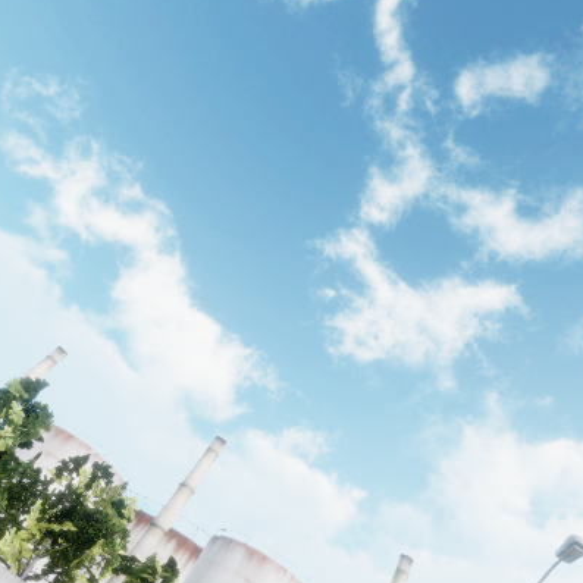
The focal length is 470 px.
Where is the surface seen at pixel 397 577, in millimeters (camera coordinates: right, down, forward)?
(11657, 31332, 49456)

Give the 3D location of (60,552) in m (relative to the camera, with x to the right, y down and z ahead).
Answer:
(-11.03, 12.68, 22.78)

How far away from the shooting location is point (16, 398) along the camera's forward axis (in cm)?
2747

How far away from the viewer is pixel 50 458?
50850 mm

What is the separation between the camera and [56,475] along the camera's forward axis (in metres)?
25.7

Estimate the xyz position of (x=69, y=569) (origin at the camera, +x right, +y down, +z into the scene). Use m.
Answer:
(-10.37, 13.15, 22.21)

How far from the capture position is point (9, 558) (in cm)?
2156

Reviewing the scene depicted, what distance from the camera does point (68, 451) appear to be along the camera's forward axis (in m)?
51.7

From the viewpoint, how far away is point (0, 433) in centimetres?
2495

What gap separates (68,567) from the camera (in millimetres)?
22279

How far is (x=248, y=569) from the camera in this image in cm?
4634

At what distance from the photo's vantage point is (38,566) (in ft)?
154
